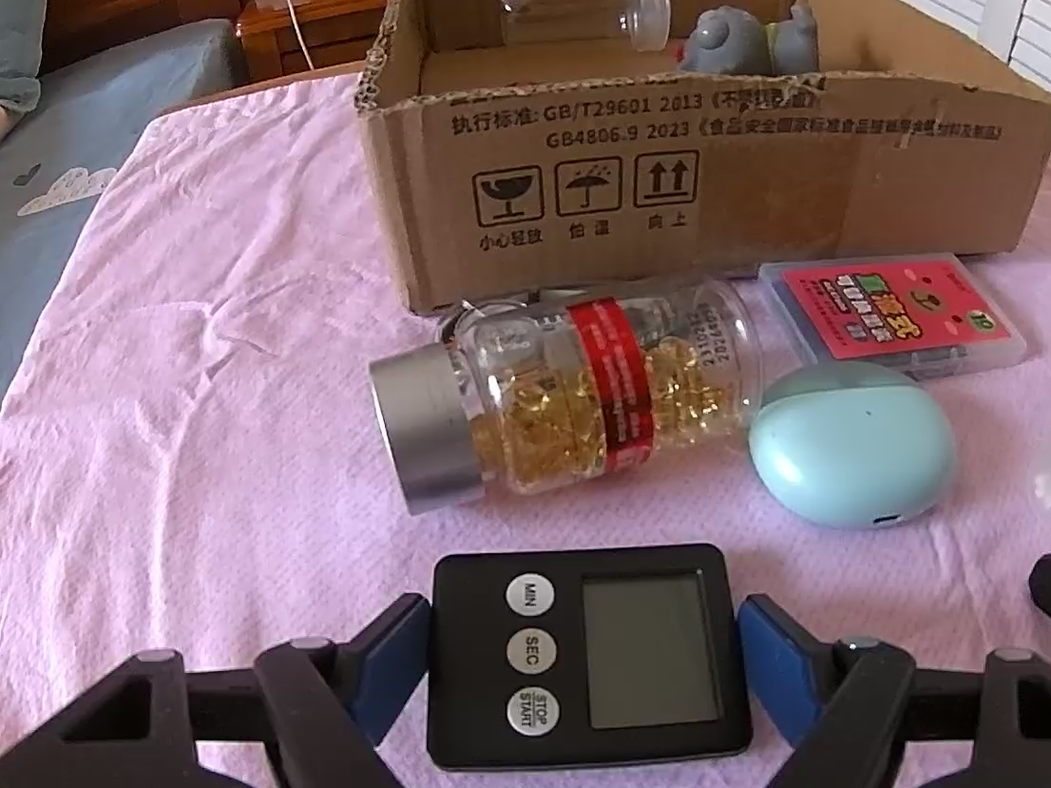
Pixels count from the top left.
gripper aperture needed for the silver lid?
0.019 meters
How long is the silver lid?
0.036 meters
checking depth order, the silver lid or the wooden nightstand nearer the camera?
The silver lid
